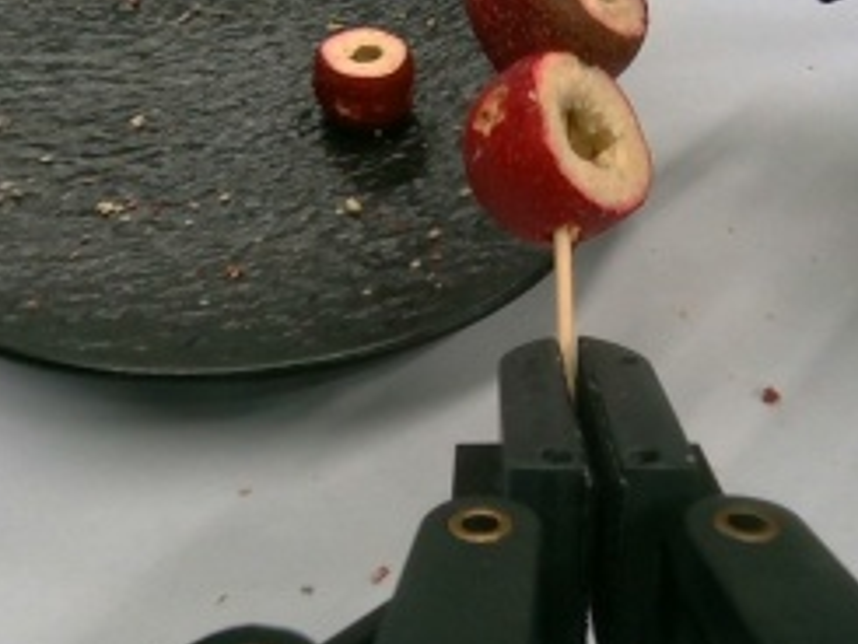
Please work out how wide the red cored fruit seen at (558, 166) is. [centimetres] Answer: 2.4 cm
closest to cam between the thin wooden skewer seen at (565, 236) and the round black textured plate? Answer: the thin wooden skewer
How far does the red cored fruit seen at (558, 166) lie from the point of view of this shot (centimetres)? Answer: 9.2 cm
